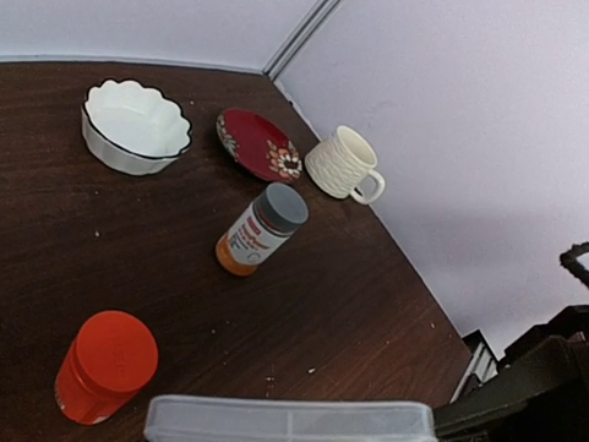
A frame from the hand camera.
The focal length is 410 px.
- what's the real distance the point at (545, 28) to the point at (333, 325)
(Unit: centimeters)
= 60.4
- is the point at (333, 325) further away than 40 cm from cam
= yes
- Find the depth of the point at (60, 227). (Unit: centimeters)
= 35.3
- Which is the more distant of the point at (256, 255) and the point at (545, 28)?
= point at (545, 28)
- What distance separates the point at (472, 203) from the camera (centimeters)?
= 70.5
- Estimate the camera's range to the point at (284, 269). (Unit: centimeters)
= 51.6
